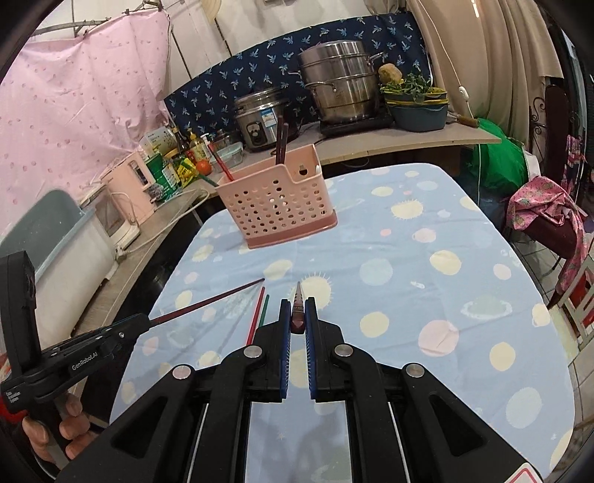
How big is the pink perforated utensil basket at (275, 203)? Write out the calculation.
Physical span ≈ 17.9 cm
Edge pixels: (231, 215), (325, 184)
Span in the image = √((325 - 231)² + (215 - 184)²) = 99 px
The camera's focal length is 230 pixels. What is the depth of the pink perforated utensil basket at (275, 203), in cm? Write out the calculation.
Depth = focal length · physical span / span in the image = 230 · 17.9 / 99 = 41.6 cm
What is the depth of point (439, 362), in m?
0.185
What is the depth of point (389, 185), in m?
0.469
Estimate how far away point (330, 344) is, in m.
0.081
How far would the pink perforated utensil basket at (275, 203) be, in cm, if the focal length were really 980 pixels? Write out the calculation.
Depth = focal length · physical span / span in the image = 980 · 17.9 / 99 = 177.2 cm
